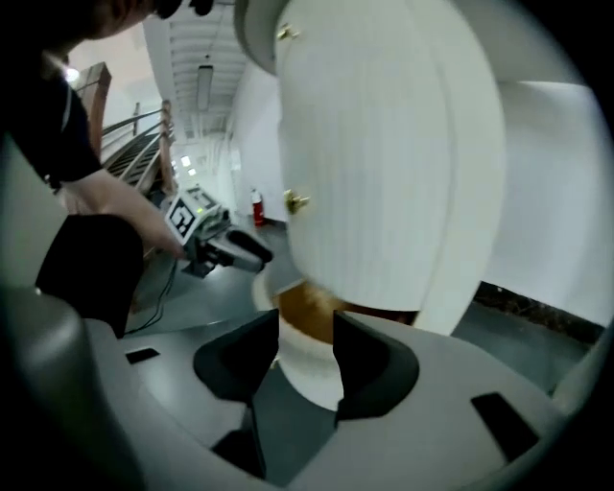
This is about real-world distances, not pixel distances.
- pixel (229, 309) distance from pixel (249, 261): 1.3 ft
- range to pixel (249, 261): 0.7 ft
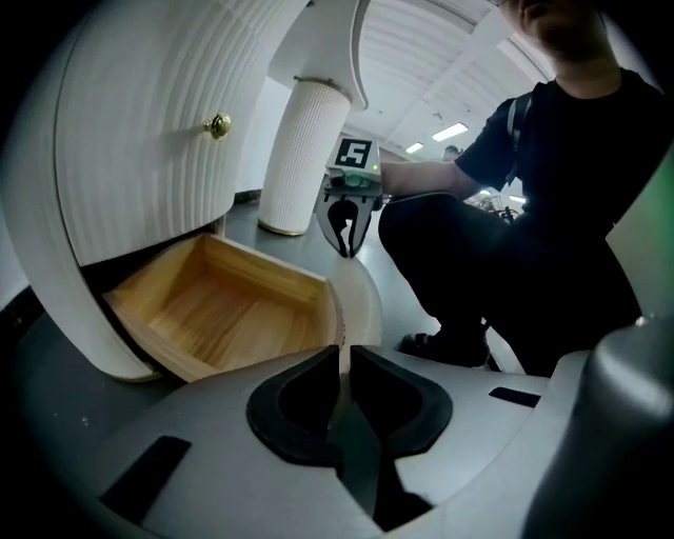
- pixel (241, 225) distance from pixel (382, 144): 22.4 ft
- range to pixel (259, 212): 2.5 ft
